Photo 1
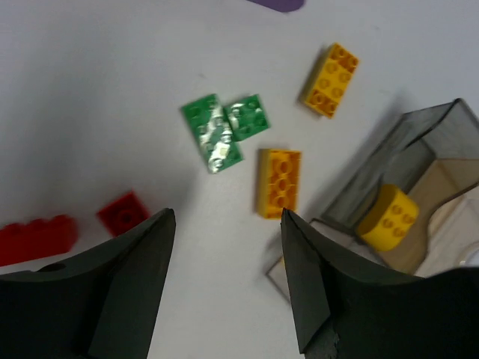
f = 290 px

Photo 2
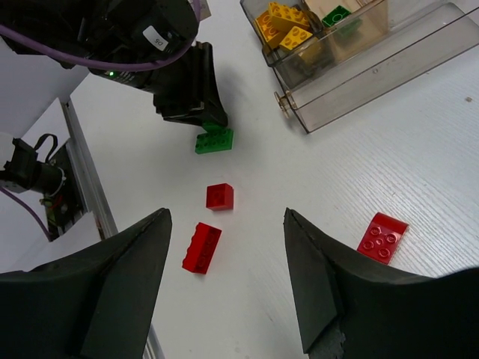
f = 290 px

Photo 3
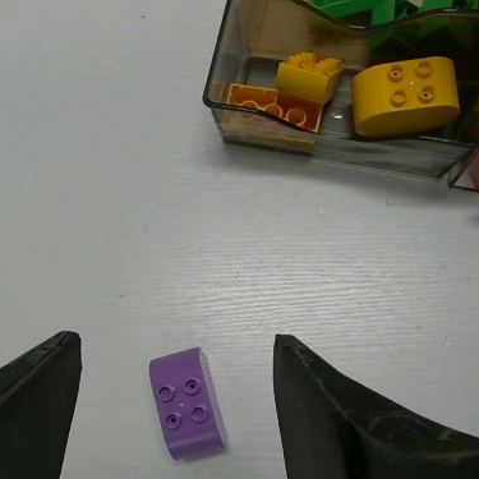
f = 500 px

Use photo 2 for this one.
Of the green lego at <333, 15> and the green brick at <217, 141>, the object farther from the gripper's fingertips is the green lego.
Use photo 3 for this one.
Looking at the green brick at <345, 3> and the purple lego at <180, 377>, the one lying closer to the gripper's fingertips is the purple lego.
